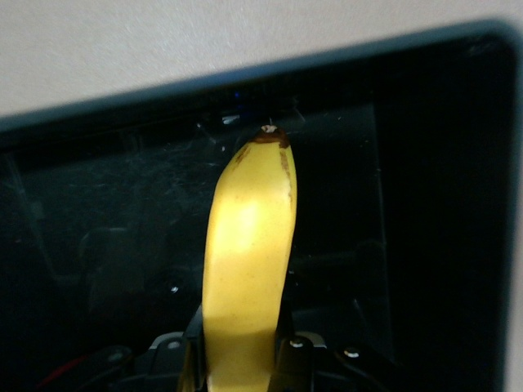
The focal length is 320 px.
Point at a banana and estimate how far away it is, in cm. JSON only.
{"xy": [253, 210], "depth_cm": 11.6}
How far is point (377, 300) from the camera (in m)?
0.231
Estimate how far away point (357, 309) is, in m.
0.233
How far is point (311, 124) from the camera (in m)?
0.190
